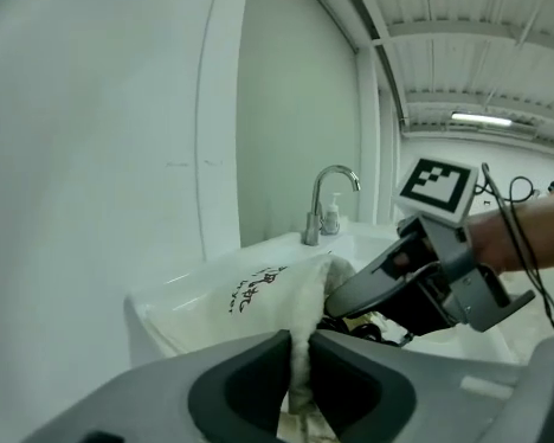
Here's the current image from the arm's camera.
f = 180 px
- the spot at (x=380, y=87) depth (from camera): 82 inches
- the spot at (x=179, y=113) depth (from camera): 11 inches
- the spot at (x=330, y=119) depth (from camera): 42 inches
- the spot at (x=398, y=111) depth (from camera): 111 inches
